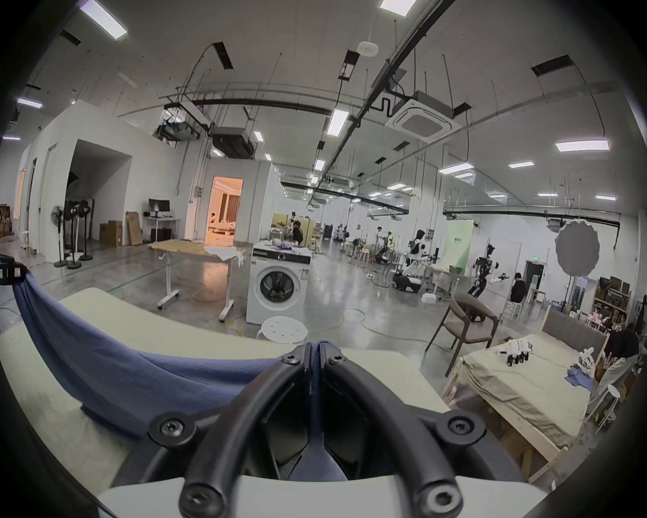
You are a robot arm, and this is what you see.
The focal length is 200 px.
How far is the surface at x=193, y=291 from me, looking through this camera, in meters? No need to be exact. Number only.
2.4
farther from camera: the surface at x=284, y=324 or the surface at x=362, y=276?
surface at x=362, y=276
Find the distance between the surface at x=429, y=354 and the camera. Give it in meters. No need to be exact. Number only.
1.9
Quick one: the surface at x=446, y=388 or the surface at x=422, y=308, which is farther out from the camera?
surface at x=422, y=308
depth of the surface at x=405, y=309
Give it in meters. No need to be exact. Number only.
3.4
